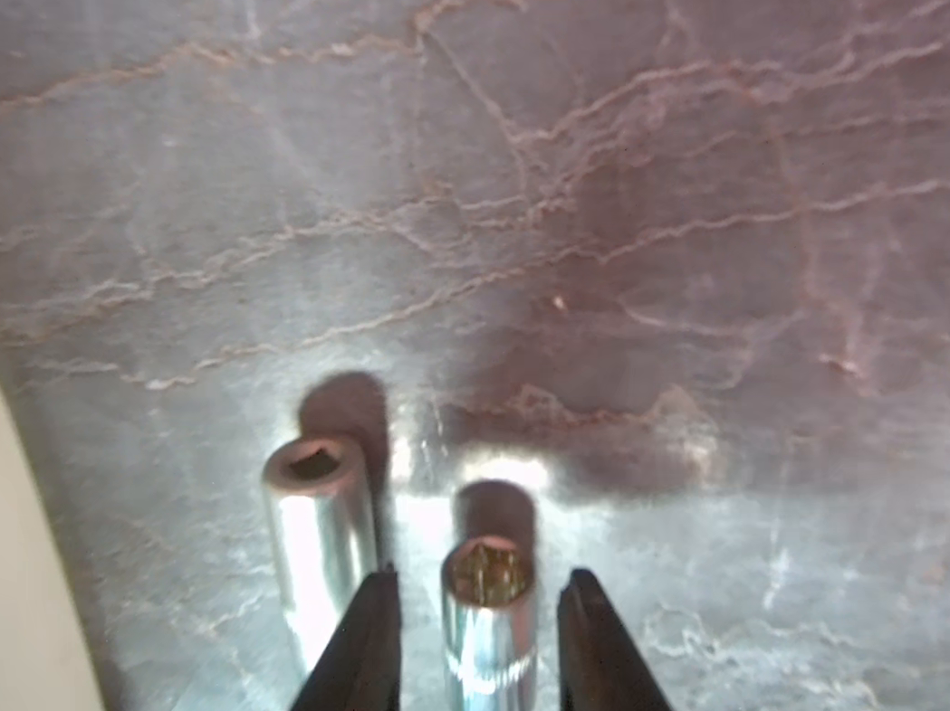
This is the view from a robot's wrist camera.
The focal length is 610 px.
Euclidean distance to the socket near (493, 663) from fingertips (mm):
12
